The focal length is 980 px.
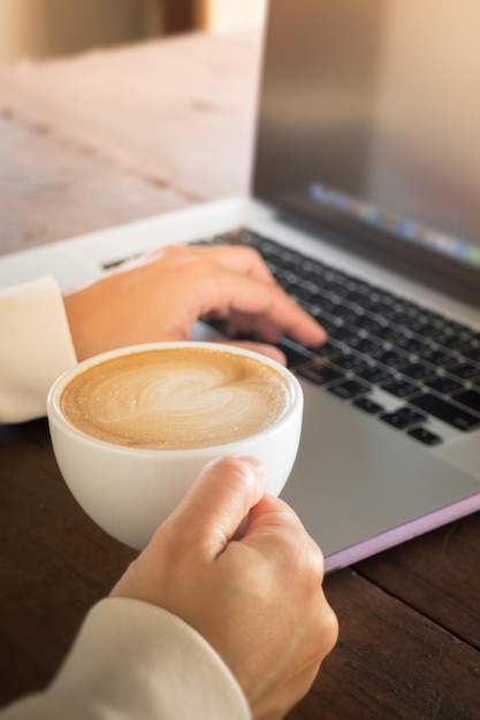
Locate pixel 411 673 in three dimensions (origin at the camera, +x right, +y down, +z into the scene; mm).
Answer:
(80, 146, 453)

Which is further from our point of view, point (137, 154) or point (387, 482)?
point (137, 154)

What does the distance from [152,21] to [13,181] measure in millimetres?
2446

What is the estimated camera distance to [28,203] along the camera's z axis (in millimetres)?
1133

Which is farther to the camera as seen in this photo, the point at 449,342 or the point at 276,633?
the point at 449,342

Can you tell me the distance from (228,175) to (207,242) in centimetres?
29

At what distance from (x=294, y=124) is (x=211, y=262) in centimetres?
34

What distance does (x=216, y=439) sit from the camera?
0.46 meters

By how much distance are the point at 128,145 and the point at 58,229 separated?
12.0 inches

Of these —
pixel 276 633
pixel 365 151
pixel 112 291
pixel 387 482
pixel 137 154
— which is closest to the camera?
pixel 276 633

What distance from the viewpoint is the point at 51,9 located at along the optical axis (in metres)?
3.40

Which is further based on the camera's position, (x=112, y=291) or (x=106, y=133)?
(x=106, y=133)

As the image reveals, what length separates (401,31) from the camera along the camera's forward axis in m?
0.91

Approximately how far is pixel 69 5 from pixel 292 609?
3.37 meters

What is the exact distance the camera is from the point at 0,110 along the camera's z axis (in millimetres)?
1439

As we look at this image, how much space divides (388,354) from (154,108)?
2.72ft

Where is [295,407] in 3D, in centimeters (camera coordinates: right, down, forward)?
(3, 2, 47)

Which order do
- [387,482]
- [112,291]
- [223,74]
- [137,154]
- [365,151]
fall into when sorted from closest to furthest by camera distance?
1. [387,482]
2. [112,291]
3. [365,151]
4. [137,154]
5. [223,74]

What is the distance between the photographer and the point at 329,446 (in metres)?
0.61

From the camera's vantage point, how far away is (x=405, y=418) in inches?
25.6

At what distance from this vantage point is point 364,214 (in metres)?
0.98

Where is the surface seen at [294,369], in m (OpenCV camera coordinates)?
(0.04, 0.01, 0.72)

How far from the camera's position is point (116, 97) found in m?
1.49
